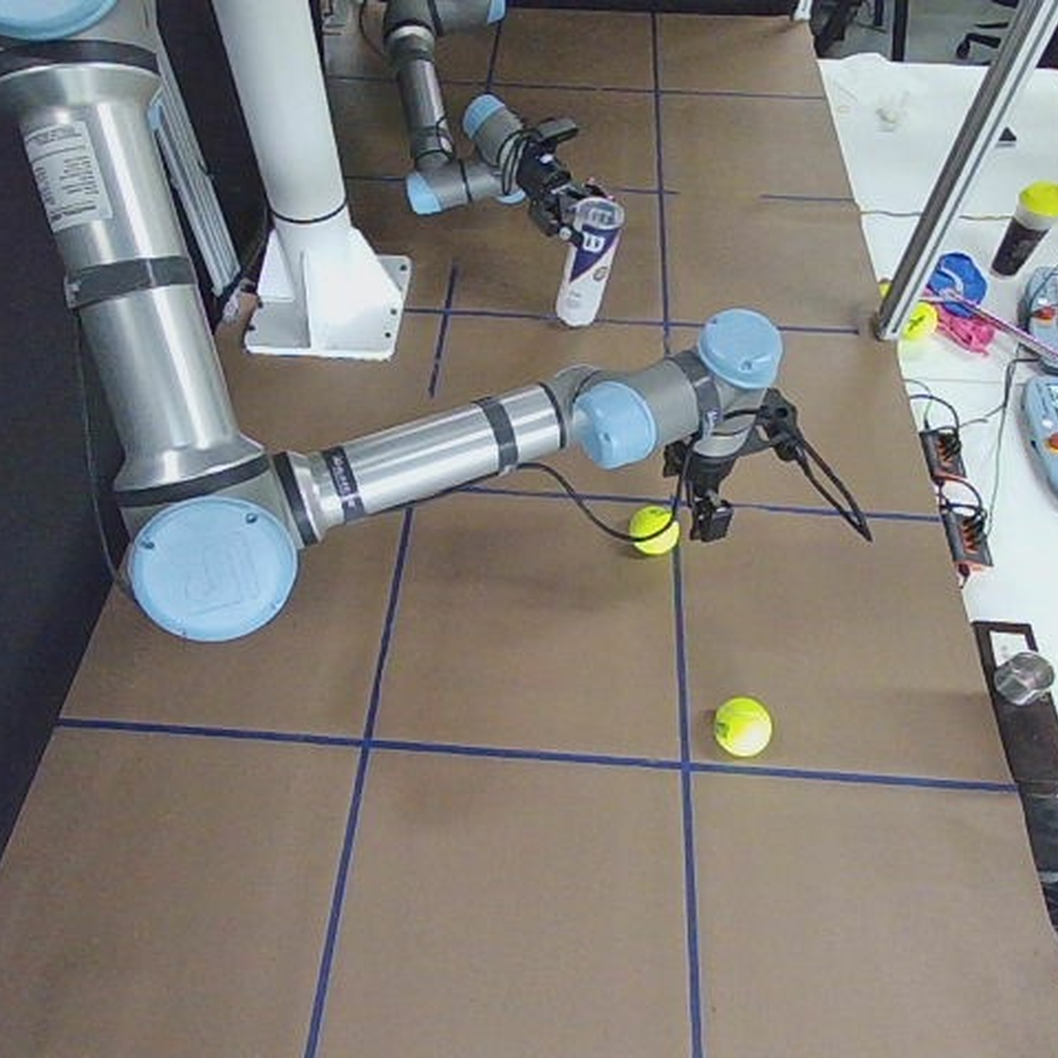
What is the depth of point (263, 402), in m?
1.345
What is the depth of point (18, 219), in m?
0.987
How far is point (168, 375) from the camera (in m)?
0.590
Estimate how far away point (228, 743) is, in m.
1.021
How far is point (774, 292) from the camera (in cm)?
151.4
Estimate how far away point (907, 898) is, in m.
0.918
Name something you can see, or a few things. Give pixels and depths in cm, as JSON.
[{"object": "Wilson tennis ball can", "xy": [598, 219], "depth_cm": 129.1}, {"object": "blue cloth", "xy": [957, 281], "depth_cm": 167.0}, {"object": "dark bottle yellow lid", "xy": [1041, 201], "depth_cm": 156.0}, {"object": "metal cup", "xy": [1019, 679], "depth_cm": 107.6}, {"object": "spare tennis balls on desk", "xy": [920, 325], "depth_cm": 155.2}, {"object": "aluminium frame post", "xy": [1026, 40], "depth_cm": 102.4}]
